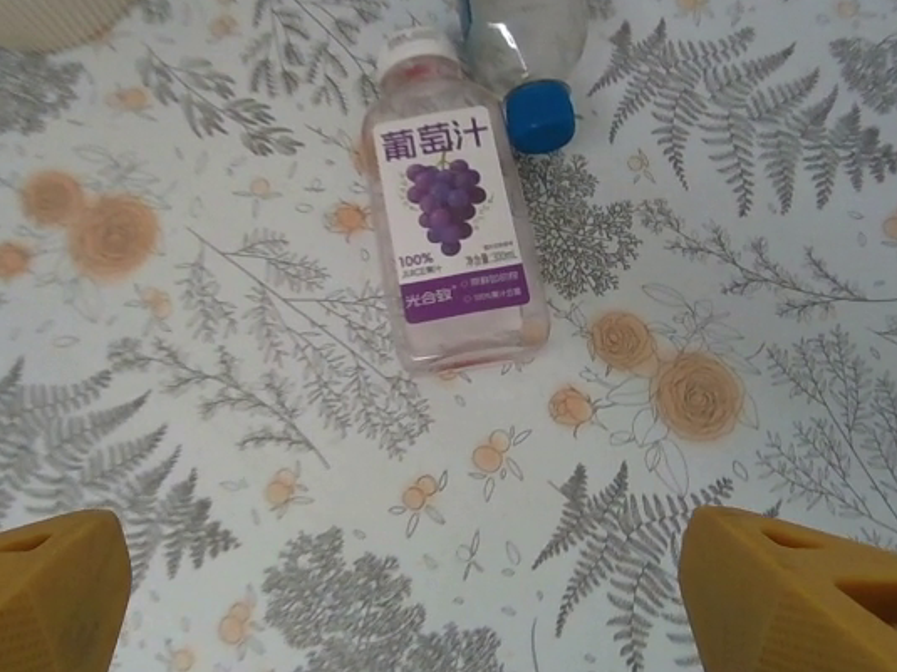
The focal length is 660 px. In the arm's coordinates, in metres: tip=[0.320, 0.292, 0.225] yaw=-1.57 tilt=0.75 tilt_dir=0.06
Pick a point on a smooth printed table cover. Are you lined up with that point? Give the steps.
Smooth printed table cover: at (248, 387)
Spot straight below the gripper: (433, 513)
Error right in the image: about -0.085 m
Error up in the image: about 0.057 m
Image right, in the arm's axes = (cos(yaw), sin(yaw)) = (cos(-1.57), sin(-1.57)) = (0.001, -1.000)
Image up, in the arm's axes = (-sin(yaw), cos(yaw)) = (1.000, 0.001)
Move = error right * image right + error up * image up = -0.085 * (0.001, -1.000) + 0.057 * (1.000, 0.001) = (0.057, 0.085) m
Goal = tip + move = (0.320, 0.292) + (0.057, 0.085) = (0.377, 0.377) m
Distance to move = sqrt(0.057^2 + 0.085^2) = 0.102 m
Lined up (within 0.02 m)? 0.102 >= 0.02, so no
